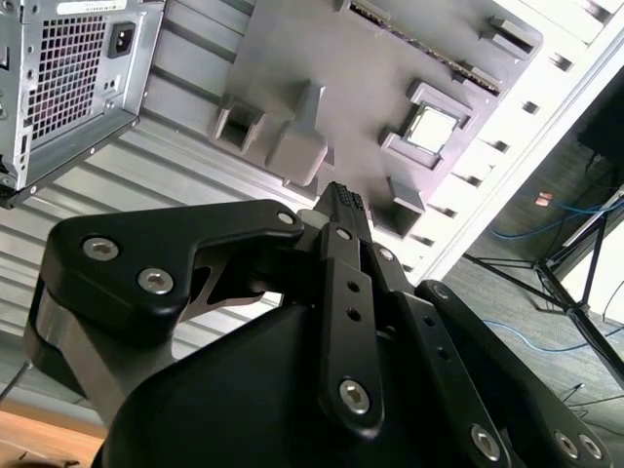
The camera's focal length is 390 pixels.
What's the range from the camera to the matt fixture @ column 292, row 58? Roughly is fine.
32 centimeters
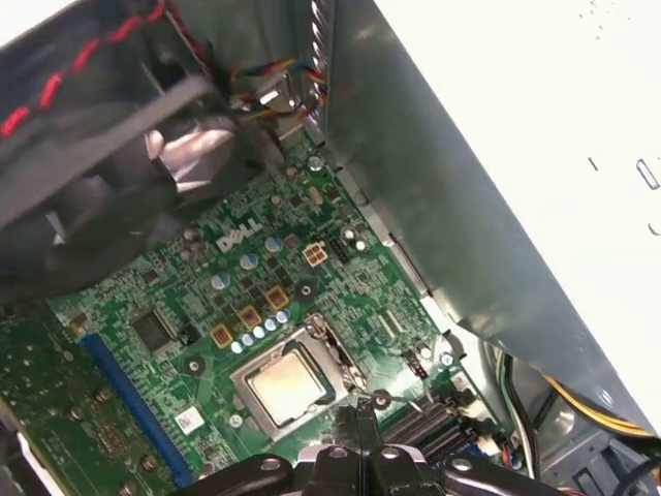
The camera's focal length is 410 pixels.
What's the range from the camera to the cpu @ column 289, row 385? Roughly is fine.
22 centimeters
